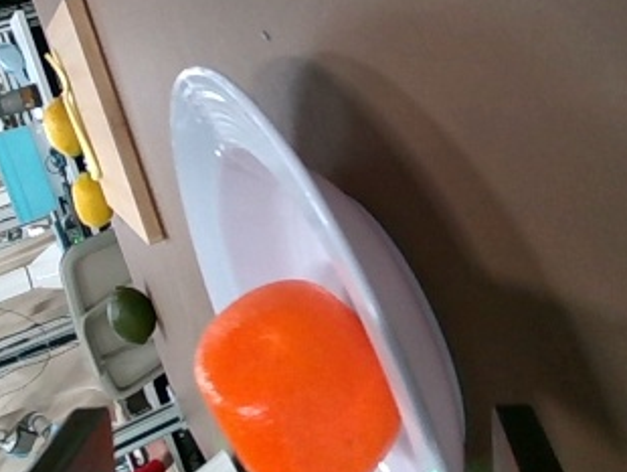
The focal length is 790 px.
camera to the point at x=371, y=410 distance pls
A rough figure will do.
Roughly 22 cm from the viewpoint.
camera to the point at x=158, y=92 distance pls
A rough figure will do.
Roughly 52 cm from the viewpoint.
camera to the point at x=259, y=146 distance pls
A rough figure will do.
Roughly 22 cm from the viewpoint.
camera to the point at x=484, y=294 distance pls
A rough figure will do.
Roughly 20 cm from the viewpoint.
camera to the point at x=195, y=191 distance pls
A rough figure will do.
Roughly 34 cm from the viewpoint.
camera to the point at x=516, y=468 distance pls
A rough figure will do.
Roughly 13 cm from the viewpoint.
